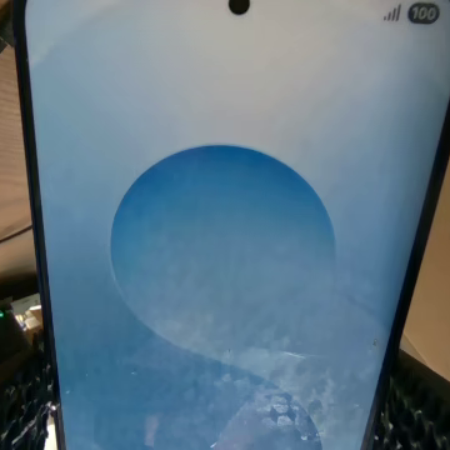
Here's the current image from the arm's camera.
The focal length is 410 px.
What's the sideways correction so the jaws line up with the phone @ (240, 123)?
right 0.5 cm
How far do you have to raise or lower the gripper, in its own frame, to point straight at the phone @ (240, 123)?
up 5.7 cm
